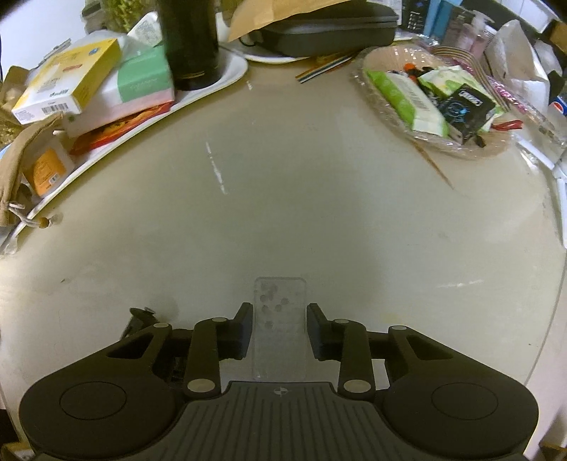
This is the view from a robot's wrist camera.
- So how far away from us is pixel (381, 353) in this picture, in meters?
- About 0.085 meters.
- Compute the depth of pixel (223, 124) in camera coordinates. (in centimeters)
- About 24.9 centimeters.
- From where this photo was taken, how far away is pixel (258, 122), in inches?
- About 9.8 inches.
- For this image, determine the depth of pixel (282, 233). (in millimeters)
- About 199 millimeters.
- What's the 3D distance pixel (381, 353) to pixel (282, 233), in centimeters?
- About 12.8 centimeters.
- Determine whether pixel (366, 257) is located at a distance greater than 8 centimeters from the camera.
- Yes.
